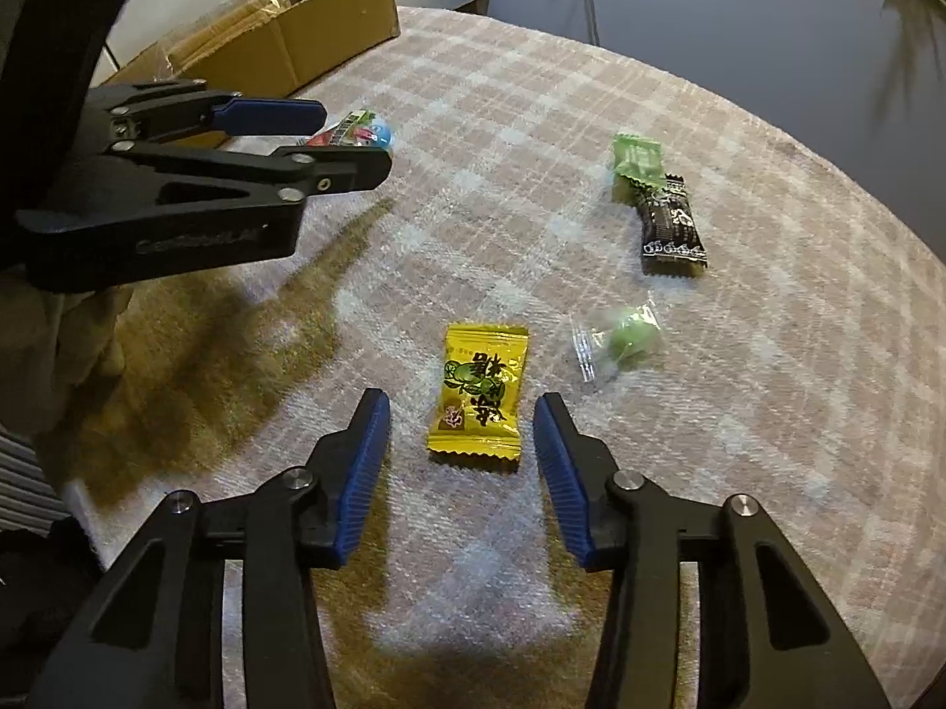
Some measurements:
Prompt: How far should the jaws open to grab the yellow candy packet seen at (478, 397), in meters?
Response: 0.024 meters.

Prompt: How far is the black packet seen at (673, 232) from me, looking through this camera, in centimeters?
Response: 14.3 centimeters.

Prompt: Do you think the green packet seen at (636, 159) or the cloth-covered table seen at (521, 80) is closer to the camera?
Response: The green packet.

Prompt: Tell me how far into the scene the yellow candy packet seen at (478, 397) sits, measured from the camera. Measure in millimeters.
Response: 121 millimeters.

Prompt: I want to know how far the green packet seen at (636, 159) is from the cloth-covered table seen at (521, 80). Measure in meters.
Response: 0.093 meters.

